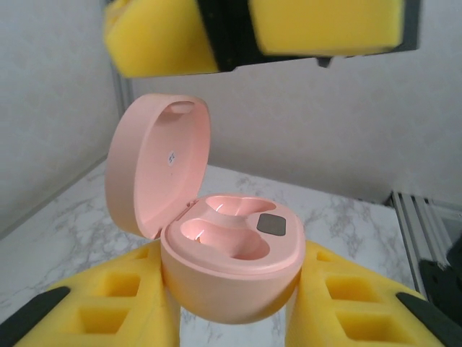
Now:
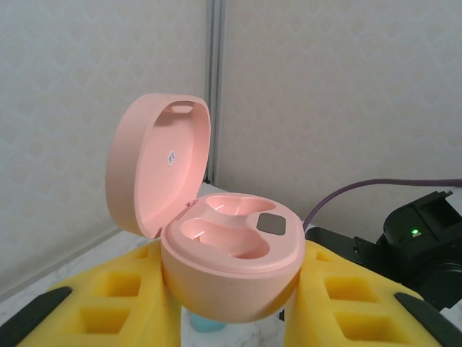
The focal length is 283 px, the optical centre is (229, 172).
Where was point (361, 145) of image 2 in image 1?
[283, 87]
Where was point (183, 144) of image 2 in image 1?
moved
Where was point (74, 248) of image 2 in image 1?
out of view
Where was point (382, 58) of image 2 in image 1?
out of view
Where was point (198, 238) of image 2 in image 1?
moved
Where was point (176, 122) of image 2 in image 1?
moved
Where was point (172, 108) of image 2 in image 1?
on the gripper
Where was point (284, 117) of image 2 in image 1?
hidden
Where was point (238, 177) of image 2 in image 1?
hidden
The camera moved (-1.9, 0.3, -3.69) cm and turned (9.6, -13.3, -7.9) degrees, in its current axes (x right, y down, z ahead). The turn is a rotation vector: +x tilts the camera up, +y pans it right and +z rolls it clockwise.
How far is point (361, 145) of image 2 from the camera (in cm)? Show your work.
In image 1: (283, 87)
Lens distortion: small
With the camera's turn undone = (283, 87) rotated by (-9.6, 13.3, 7.9) degrees = (361, 145)
Disparity in x = 361 − 361 = 0 px, too small to triangulate
Depth by eye ≈ 64.8 cm
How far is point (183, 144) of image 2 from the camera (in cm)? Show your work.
In image 1: it moved, so can't triangulate
Depth by eye ≈ 10.3 cm
